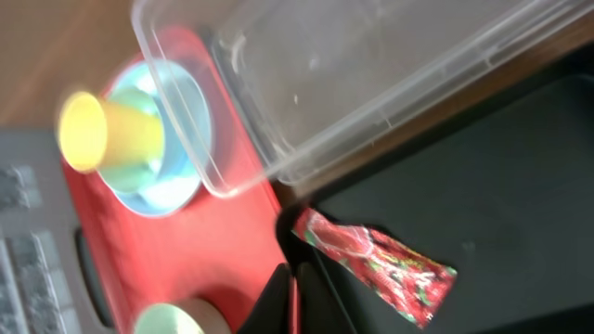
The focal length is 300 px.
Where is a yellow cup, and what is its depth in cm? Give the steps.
Pixel: (109, 135)
Edge pixels: (110, 102), (110, 166)
Size in pixels = 166 - 102 = 64 px
Physical size: about 6.2 cm
Distance = focal length * physical size / size in pixels = 300 * 6.2 / 64 = 29.1 cm
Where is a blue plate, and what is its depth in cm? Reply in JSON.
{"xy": [168, 194], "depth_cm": 36.1}
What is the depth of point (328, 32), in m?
0.280
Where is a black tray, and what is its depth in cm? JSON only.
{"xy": [479, 193], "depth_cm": 23.3}
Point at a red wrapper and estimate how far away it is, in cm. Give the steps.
Pixel: (411, 281)
Edge pixels: (305, 210), (441, 301)
Size in pixels = sqrt((441 - 305)^2 + (301 - 210)^2) = 164 px
Physical size: about 13.7 cm
Distance = focal length * physical size / size in pixels = 300 * 13.7 / 164 = 25.1 cm
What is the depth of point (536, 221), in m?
0.219
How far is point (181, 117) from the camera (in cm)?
23.1
